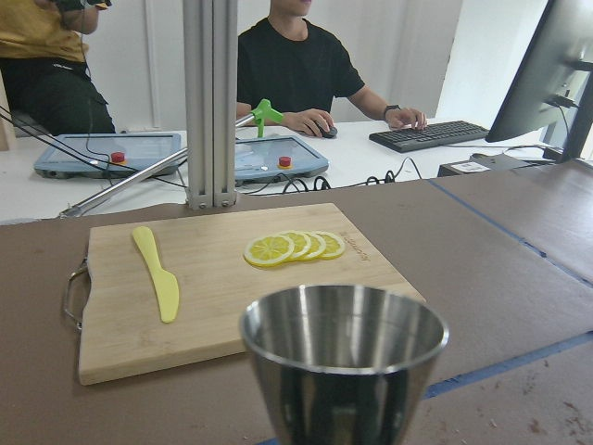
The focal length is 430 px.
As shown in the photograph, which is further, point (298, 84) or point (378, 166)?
point (298, 84)

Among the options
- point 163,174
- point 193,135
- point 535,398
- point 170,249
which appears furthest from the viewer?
point 163,174

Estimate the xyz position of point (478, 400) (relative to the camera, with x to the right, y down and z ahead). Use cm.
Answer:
(15.4, 14.9, 36.5)

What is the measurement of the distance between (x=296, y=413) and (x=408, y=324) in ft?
0.214

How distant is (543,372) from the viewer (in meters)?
0.398

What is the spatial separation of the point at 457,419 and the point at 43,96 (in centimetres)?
140.2

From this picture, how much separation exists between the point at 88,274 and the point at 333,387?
0.420 meters

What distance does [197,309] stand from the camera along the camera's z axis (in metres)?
0.413

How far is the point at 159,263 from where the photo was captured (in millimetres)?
465

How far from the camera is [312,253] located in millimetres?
502

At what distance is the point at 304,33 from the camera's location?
151.7 centimetres

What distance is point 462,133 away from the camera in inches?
55.07

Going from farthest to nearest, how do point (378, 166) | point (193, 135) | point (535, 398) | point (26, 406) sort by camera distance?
point (378, 166) > point (193, 135) > point (535, 398) > point (26, 406)

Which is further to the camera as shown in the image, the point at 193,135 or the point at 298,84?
the point at 298,84

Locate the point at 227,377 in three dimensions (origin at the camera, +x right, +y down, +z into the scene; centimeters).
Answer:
(-5.9, 13.0, 36.7)

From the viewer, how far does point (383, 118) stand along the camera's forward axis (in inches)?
63.15

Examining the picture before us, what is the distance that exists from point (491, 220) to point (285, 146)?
1.950 feet

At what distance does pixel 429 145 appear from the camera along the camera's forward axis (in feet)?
4.240

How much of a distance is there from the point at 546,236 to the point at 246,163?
0.628m

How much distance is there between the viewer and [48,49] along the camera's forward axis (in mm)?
1362

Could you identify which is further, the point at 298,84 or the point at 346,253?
the point at 298,84

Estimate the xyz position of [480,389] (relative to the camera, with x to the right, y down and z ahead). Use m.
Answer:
(0.160, 0.144, 0.375)

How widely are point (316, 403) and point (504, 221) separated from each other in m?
0.635
